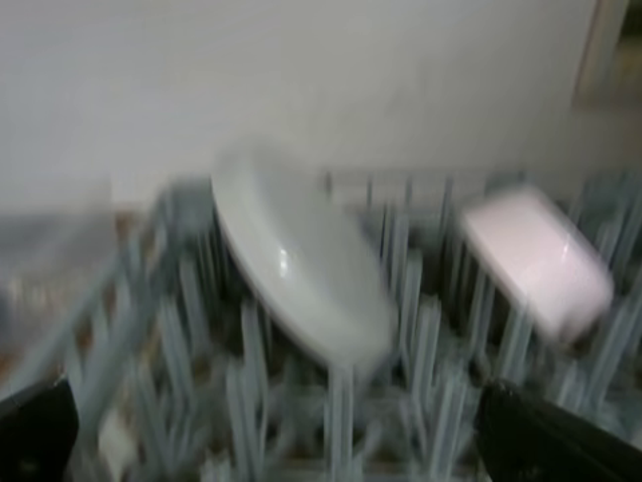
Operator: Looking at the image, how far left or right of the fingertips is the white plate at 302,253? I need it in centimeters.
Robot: Right: 1.4 centimeters
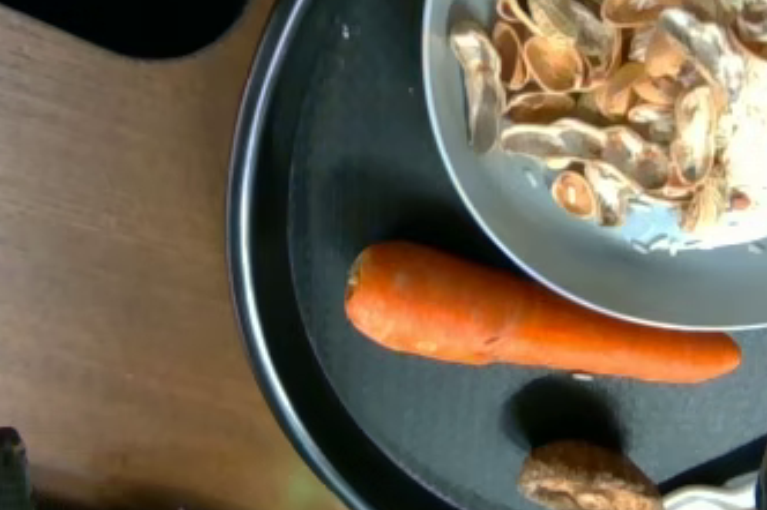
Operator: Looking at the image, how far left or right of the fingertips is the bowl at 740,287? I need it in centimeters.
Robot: Right: 10.5 centimeters
